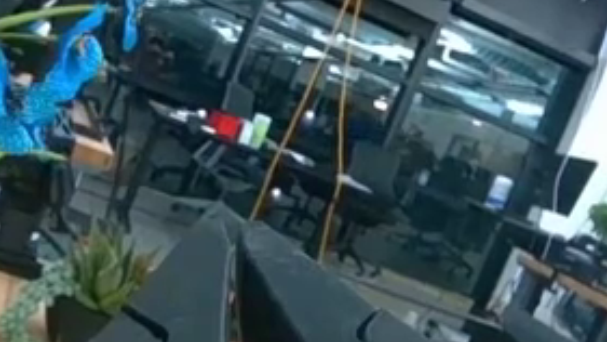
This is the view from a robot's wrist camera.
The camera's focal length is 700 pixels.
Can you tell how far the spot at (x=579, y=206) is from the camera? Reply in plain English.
From where the picture was taken, the spot at (x=579, y=206) is about 398 centimetres away.

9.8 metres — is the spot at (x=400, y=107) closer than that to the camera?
Yes

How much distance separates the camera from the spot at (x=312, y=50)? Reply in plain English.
The estimated depth of the spot at (x=312, y=50) from the camera is 454 centimetres.

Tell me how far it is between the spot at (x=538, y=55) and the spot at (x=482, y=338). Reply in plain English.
Measured in 3D, the distance from the spot at (x=538, y=55) to the spot at (x=482, y=338) is 218 centimetres.

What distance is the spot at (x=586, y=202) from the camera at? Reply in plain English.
The spot at (x=586, y=202) has a depth from the camera of 402 centimetres.

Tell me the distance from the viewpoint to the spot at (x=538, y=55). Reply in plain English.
The estimated depth of the spot at (x=538, y=55) from the camera is 498 centimetres.

